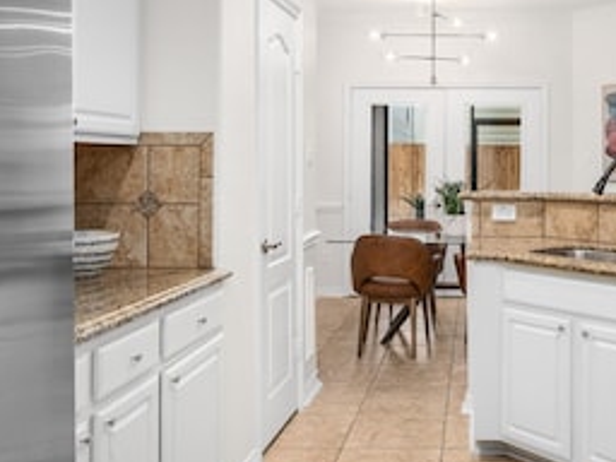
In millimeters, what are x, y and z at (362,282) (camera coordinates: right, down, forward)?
(357, 319, 5136)

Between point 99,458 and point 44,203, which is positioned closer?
point 44,203

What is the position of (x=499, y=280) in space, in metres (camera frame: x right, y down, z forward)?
(0.78, 0.20, 3.24)

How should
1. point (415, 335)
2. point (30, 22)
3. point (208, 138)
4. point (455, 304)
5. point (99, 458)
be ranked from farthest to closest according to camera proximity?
point (455, 304)
point (415, 335)
point (208, 138)
point (99, 458)
point (30, 22)

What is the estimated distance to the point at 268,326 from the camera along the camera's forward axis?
11.5 ft

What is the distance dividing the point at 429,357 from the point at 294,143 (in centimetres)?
182

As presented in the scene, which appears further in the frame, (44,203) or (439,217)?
(439,217)

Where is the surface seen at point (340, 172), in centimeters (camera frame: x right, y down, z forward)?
(32, -54, 739)

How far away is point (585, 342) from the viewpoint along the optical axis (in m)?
2.81

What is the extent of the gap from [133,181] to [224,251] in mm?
401

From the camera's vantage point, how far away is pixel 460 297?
7108 mm

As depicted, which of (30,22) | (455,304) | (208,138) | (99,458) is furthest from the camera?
(455,304)

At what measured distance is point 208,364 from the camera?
2.82 m

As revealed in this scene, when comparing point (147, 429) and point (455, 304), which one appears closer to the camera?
point (147, 429)

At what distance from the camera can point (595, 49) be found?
654 cm

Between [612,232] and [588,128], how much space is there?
3.52m

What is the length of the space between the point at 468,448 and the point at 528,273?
895 millimetres

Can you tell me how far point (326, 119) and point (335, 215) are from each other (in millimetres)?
878

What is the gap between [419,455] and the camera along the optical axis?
136 inches

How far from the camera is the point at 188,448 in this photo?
105 inches

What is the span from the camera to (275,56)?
364 cm

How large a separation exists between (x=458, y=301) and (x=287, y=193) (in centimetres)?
349

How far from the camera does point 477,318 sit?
3.34 m
